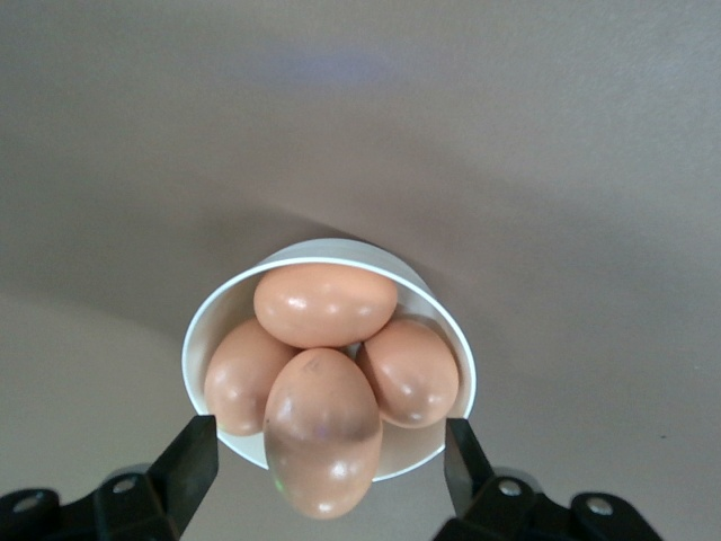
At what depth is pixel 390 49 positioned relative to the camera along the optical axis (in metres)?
0.160

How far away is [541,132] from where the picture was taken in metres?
0.170

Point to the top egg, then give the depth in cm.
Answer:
(321,423), 15.2 cm

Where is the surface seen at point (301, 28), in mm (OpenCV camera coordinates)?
(-23, -89, 158)

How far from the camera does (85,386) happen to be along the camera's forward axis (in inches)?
9.66

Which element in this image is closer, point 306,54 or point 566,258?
point 306,54

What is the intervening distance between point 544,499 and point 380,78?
0.147 m

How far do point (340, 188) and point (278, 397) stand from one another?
0.288ft

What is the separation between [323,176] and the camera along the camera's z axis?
183mm

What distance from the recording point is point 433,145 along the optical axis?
175 millimetres

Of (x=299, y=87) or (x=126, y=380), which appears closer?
(x=299, y=87)

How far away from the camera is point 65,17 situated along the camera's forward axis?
0.160 m

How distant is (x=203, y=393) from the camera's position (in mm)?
185

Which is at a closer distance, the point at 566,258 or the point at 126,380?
the point at 566,258

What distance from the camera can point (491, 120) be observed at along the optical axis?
16.9 centimetres

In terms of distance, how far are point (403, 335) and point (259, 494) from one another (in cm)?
17.6

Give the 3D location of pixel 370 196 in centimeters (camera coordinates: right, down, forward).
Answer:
(0.3, -3.2, 18.6)

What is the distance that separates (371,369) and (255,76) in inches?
4.87
